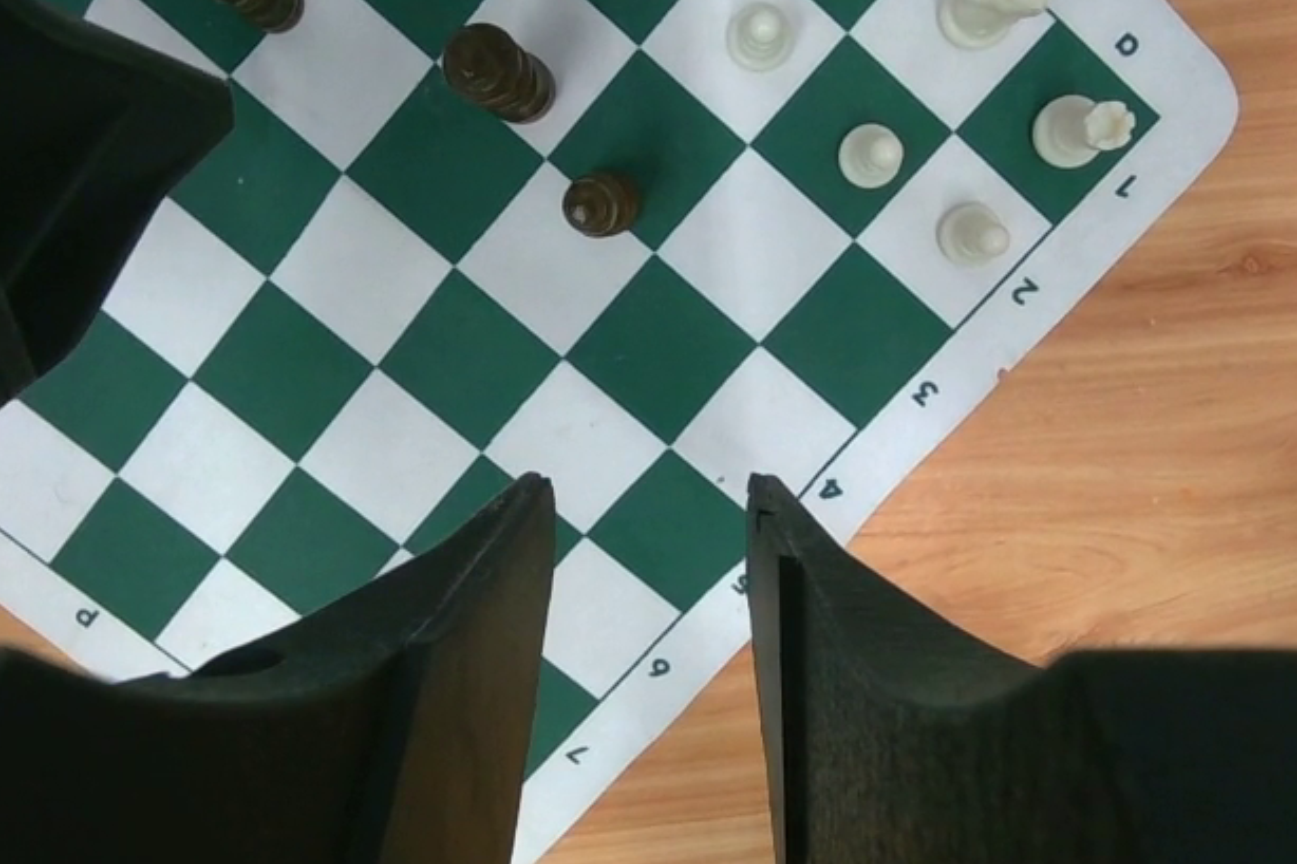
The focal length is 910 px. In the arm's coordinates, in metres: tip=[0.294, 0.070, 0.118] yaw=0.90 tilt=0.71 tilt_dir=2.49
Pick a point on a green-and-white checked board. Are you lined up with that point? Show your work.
Green-and-white checked board: pixel (372, 345)
Going straight down, the gripper lands at: (672, 390)
Offset right in the picture ≈ -0.083 m
Offset up in the picture ≈ 0.012 m
Picture right, in the arm's axes = (cos(yaw), sin(yaw)) = (cos(0.90), sin(0.90)) = (0.622, 0.783)
Picture up, in the arm's axes = (-sin(yaw), cos(yaw)) = (-0.783, 0.622)
Move = offset right · picture right + offset up · picture up = -0.083 · (0.622, 0.783) + 0.012 · (-0.783, 0.622) = (-0.061, -0.058) m
Target = tip + move = (0.294, 0.070) + (-0.061, -0.058) = (0.233, 0.012) m
Distance to move = √((-0.061)² + (-0.058)²) = 0.084 m
Lined up (within 0.02 m)? 0.084 ≥ 0.02, so no
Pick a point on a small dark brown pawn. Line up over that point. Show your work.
Small dark brown pawn: pixel (497, 74)
Going straight down, the gripper lands at: (672, 390)
Offset right in the picture ≈ -0.035 m
Offset up in the picture ≈ 0.075 m
Picture right, in the arm's axes = (cos(yaw), sin(yaw)) = (cos(0.90), sin(0.90)) = (0.622, 0.783)
Picture up, in the arm's axes = (-sin(yaw), cos(yaw)) = (-0.783, 0.622)
Move = offset right · picture right + offset up · picture up = -0.035 · (0.622, 0.783) + 0.075 · (-0.783, 0.622) = (-0.080, 0.019) m
Target = tip + move = (0.294, 0.070) + (-0.080, 0.019) = (0.214, 0.089) m
Distance to move = √((-0.080)² + 0.019²) = 0.082 m
Lined up before moving (within 0.02 m)? 0.082 ≥ 0.02, so no
